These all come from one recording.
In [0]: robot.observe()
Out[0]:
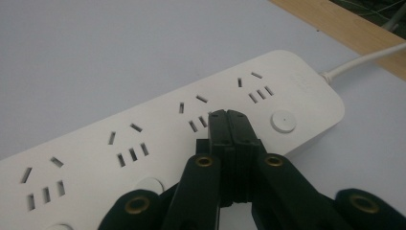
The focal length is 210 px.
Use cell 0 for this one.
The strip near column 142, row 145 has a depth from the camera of 11 centimeters.
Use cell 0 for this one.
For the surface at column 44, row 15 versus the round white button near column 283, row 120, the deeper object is the surface at column 44, row 15.
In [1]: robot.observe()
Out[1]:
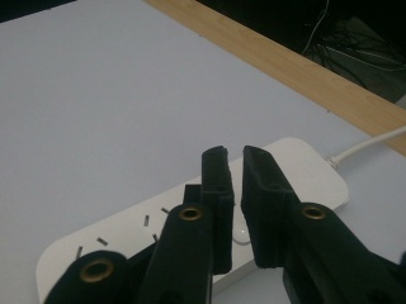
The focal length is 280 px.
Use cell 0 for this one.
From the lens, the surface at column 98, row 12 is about 21 centimeters away.
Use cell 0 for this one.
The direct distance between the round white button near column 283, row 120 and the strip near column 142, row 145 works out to 8 centimeters.
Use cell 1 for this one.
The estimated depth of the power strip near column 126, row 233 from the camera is 17 centimeters.
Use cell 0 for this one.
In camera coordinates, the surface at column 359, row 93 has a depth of 17 centimeters.
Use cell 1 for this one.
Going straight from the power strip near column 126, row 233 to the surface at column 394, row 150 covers 25 centimeters.
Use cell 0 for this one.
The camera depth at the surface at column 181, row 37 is 20 centimeters.
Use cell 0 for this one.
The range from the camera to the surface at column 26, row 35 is 19 centimeters.
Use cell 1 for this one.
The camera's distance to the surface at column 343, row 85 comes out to 34 centimeters.
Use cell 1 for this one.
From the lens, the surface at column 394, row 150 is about 25 centimeters away.
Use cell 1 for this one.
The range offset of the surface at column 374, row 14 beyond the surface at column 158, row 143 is 126 centimeters.
